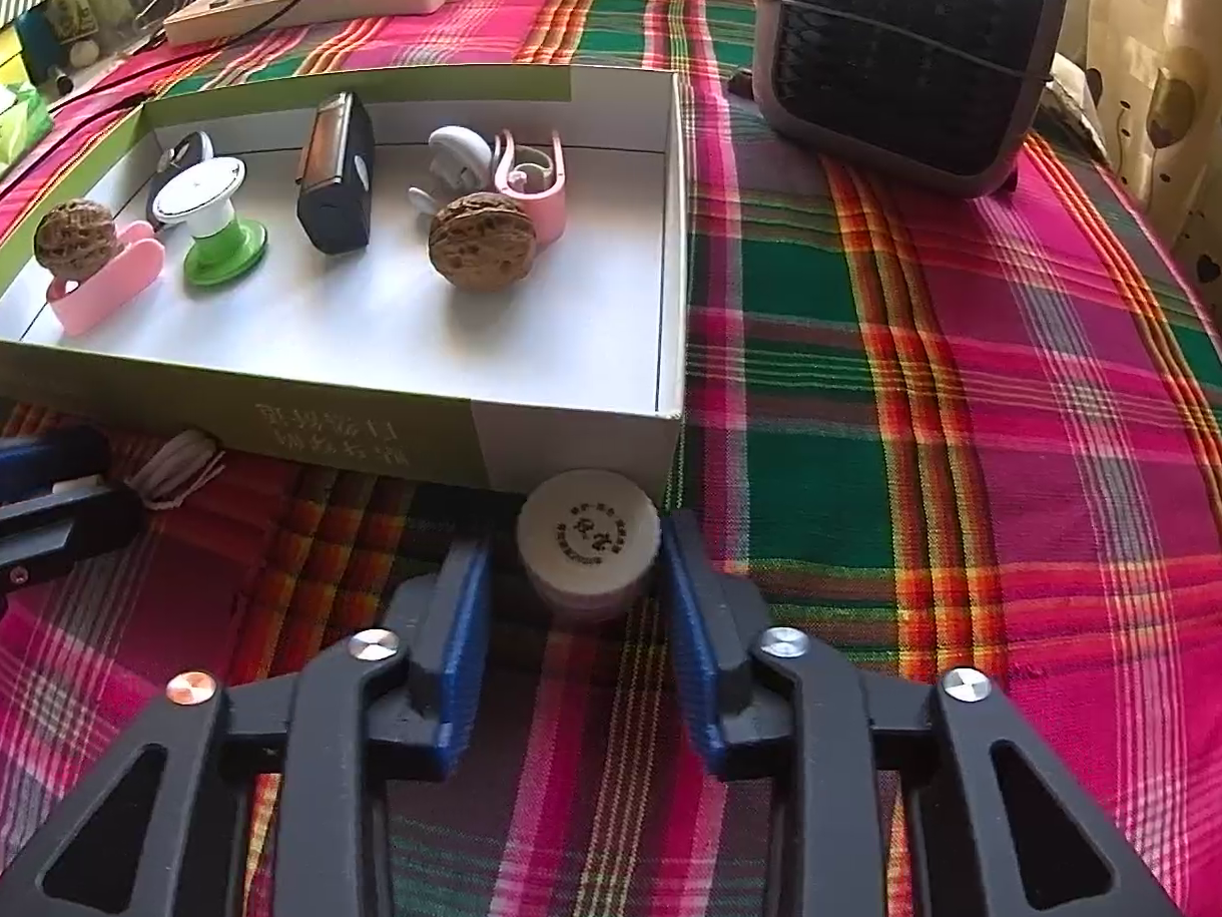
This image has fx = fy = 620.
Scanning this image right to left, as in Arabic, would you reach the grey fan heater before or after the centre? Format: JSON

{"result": "before"}

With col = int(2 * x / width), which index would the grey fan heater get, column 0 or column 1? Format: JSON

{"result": "column 1"}

